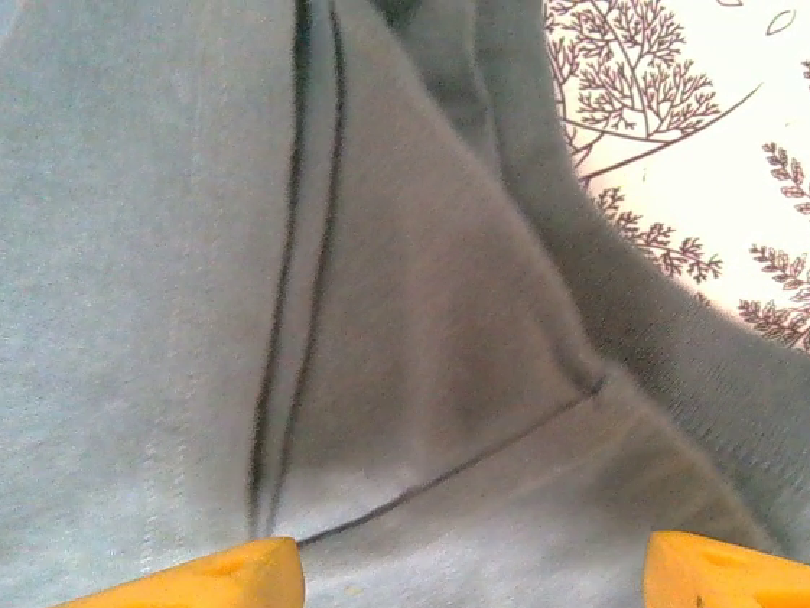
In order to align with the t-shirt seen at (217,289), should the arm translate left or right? Left.
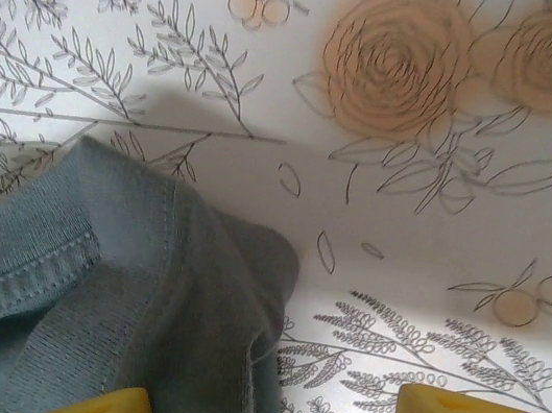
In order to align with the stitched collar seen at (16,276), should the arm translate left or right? Left.
